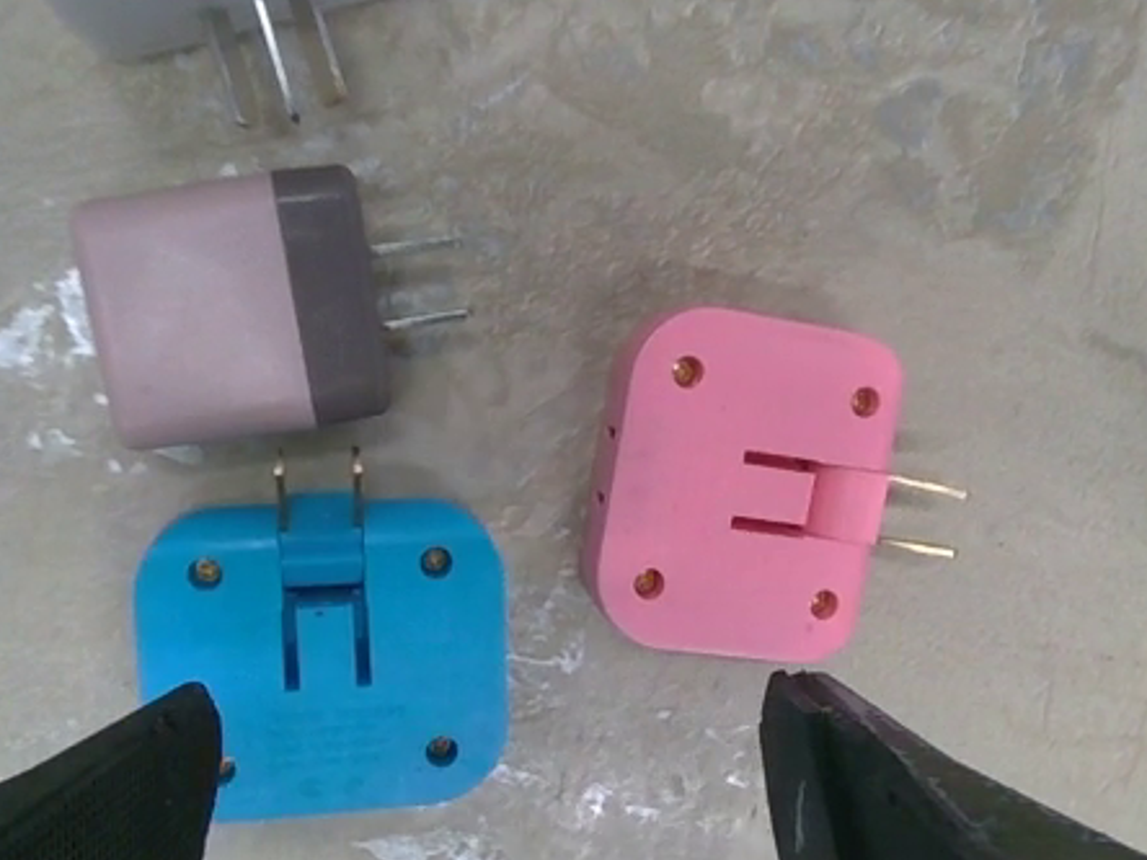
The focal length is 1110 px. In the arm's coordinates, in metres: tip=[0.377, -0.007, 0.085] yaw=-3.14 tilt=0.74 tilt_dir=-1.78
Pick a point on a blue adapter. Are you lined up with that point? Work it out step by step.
Blue adapter: pixel (319, 603)
Spot straight below the gripper: (463, 606)
Offset right in the image ≈ -0.026 m
Offset up in the image ≈ 0.001 m
Image right, in the arm's axes = (cos(yaw), sin(yaw)) = (cos(-3.14), sin(-3.14)) = (-1.000, -0.002)
Image up, in the arm's axes = (-sin(yaw), cos(yaw)) = (0.002, -1.000)
Move = offset right × image right + offset up × image up = -0.026 × (-1.000, -0.002) + 0.001 × (0.002, -1.000) = (0.026, -0.001) m
New position = tip + move = (0.377, -0.007) + (0.026, -0.001) = (0.403, -0.008) m
Length of the move = √(0.026² + (-0.001)²) = 0.026 m
Lined up (within 0.02 m)? 0.026 ≥ 0.02, so no
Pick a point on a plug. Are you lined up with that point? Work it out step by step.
Plug: pixel (226, 264)
Spot straight below the gripper: (463, 606)
Offset right in the image ≈ -0.039 m
Offset up in the image ≈ 0.058 m
Image right, in the arm's axes = (cos(yaw), sin(yaw)) = (cos(-3.14), sin(-3.14)) = (-1.000, -0.002)
Image up, in the arm's axes = (-sin(yaw), cos(yaw)) = (0.002, -1.000)
Move = offset right × image right + offset up × image up = -0.039 × (-1.000, -0.002) + 0.058 × (0.002, -1.000) = (0.039, -0.058) m
New position = tip + move = (0.377, -0.007) + (0.039, -0.058) = (0.416, -0.065) m
Length of the move = √(0.039² + (-0.058)²) = 0.070 m
Lined up (within 0.02 m)? 0.070 ≥ 0.02, so no
